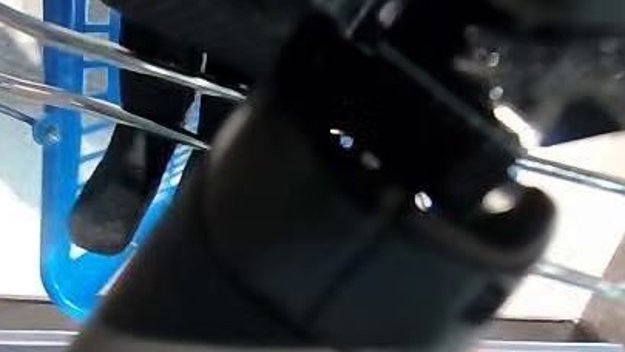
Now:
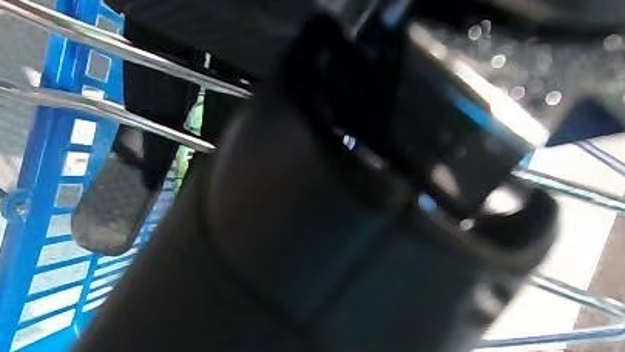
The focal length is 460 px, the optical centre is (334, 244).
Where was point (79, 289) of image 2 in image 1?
hidden
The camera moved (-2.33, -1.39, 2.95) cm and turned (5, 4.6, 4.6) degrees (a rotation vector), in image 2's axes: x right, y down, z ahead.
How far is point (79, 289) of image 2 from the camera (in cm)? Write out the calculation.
Same point in image 1: hidden, so can't triangulate
Depth by eye ≈ 27.4 cm
